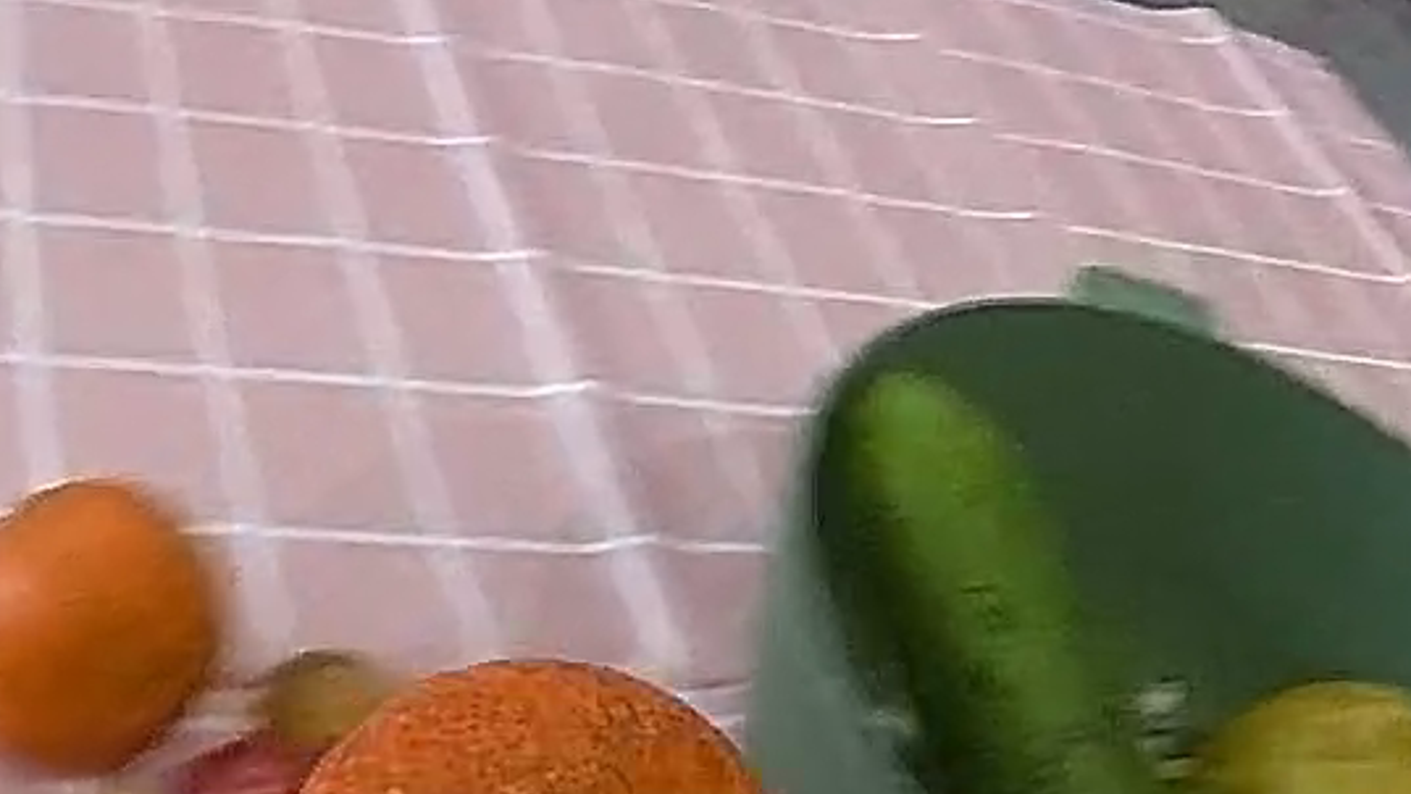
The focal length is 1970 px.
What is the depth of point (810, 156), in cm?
54.1
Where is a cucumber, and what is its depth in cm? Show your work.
Position in the image: (1041, 774)
Edges: (906, 680), (1079, 604)
Span in pixels = √((1079 − 906)² + (680 − 604)²) = 189 px
True span ≈ 3.1 cm
Depth = focal length × true span / span in pixels = 1970 × 3.1 / 189 = 32.3 cm
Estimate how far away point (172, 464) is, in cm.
37.2
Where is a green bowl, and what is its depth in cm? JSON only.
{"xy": [1244, 524], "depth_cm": 38.9}
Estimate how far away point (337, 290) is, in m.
0.43
